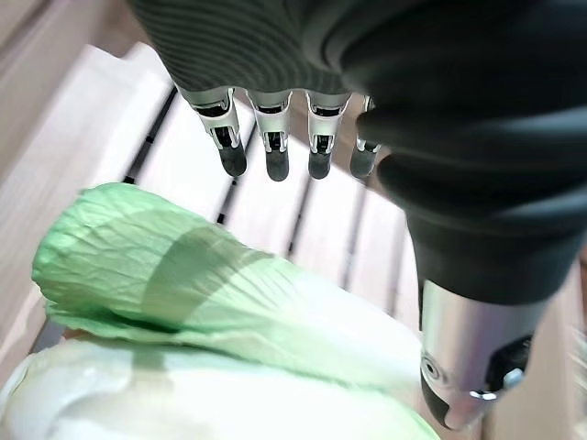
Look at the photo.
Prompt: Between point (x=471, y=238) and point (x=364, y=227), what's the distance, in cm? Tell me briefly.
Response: I get 33.5 centimetres.

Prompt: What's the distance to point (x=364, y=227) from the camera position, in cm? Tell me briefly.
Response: Looks like 39.4 centimetres.

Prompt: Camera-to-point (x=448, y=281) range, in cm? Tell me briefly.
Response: It's about 7.2 centimetres away.

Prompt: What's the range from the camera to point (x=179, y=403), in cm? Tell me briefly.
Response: Roughly 19.5 centimetres from the viewpoint.

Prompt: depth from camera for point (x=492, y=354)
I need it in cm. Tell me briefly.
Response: Somewhere near 7.3 centimetres.

